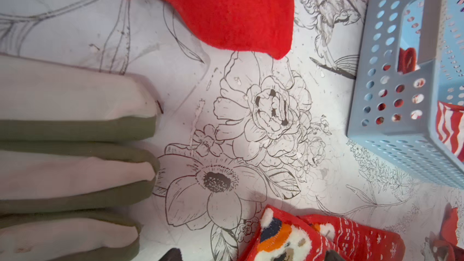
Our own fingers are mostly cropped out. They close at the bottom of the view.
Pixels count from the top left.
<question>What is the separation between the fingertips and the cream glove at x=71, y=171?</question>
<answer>10.4 centimeters in a straight line.</answer>
